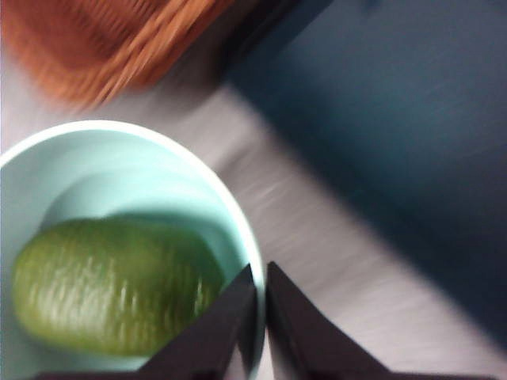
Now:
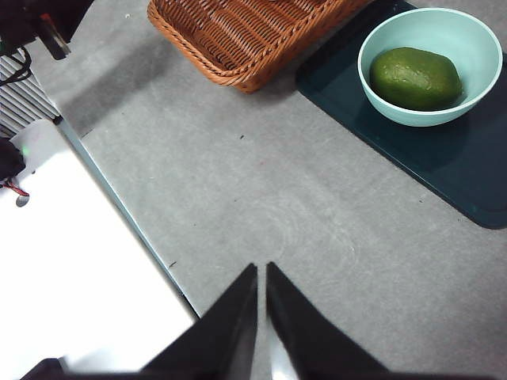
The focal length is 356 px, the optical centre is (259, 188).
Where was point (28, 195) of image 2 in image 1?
out of view
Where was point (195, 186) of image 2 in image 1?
hidden
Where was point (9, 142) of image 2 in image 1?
out of view
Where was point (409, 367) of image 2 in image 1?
out of view
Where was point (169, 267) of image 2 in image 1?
out of view
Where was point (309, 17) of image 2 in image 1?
out of view
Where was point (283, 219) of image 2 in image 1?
hidden
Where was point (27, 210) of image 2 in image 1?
out of view
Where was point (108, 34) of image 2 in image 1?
out of view
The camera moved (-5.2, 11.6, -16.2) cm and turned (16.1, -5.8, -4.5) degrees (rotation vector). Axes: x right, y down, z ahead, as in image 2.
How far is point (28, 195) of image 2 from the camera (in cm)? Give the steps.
In image 1: out of view, so can't triangulate
Depth by eye ≈ 44.1 cm
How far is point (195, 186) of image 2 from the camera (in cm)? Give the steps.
In image 1: hidden, so can't triangulate
Depth by eye ≈ 39.3 cm
